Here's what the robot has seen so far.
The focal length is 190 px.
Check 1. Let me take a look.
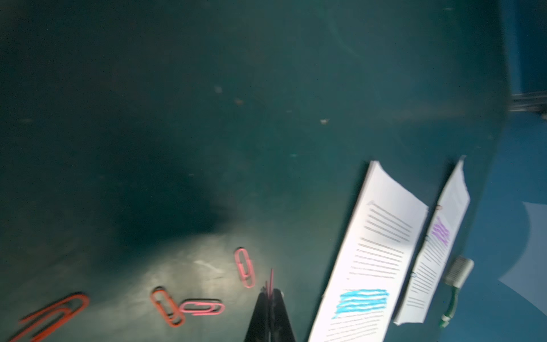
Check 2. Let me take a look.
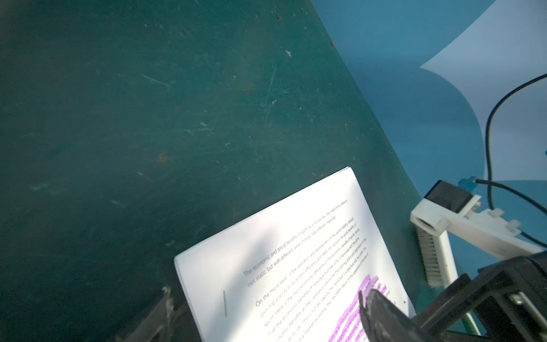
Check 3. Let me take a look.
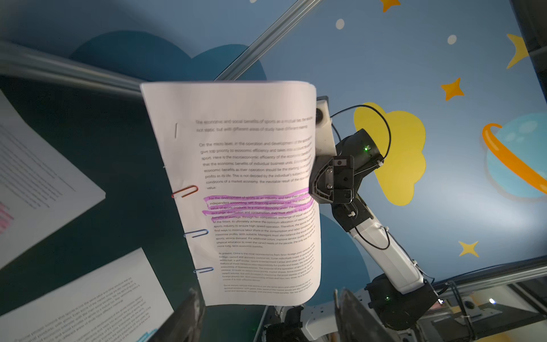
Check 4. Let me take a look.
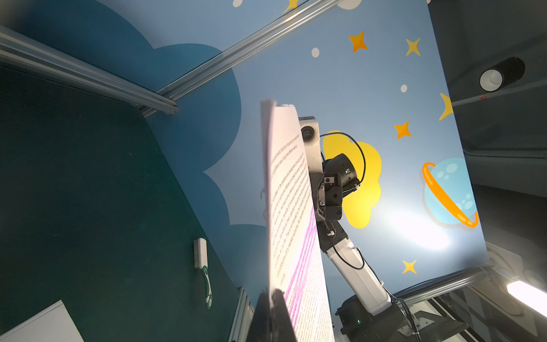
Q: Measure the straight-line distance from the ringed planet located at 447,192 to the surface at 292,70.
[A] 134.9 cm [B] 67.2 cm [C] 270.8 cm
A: B
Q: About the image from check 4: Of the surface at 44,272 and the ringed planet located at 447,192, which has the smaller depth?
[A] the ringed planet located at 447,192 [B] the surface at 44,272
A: B
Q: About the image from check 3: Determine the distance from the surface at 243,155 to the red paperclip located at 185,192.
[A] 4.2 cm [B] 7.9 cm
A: B
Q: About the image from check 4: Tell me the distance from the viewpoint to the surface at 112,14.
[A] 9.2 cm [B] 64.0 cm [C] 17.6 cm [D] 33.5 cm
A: D
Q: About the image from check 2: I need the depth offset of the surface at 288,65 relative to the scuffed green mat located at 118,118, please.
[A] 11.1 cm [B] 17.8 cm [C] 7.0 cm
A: A
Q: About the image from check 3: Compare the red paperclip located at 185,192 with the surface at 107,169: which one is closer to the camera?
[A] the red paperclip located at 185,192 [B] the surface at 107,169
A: A
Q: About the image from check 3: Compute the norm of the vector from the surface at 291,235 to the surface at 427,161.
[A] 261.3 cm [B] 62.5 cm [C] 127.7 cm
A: B
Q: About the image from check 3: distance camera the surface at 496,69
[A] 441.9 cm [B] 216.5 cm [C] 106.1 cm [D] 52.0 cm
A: D
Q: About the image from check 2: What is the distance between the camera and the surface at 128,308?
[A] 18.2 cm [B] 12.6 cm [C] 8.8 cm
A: C
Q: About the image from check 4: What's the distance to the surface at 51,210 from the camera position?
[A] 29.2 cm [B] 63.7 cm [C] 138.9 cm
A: A
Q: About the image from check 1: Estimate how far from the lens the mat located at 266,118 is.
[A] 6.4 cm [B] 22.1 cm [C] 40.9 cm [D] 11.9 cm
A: D
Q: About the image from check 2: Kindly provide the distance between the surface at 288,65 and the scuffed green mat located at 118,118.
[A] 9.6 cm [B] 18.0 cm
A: B
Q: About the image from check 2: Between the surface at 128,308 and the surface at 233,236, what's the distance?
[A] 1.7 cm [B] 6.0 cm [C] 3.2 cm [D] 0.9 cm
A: B
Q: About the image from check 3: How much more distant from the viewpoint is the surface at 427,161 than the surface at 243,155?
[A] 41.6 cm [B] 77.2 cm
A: A
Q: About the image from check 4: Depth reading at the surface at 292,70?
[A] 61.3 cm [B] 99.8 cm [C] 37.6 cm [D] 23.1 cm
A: A
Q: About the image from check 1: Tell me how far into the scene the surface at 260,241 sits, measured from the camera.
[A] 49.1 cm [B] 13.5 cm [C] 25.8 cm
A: B
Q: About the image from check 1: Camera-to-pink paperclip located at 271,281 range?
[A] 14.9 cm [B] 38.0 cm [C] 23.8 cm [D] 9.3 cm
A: A
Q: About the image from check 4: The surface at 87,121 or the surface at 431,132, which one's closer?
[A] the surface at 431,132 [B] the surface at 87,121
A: B
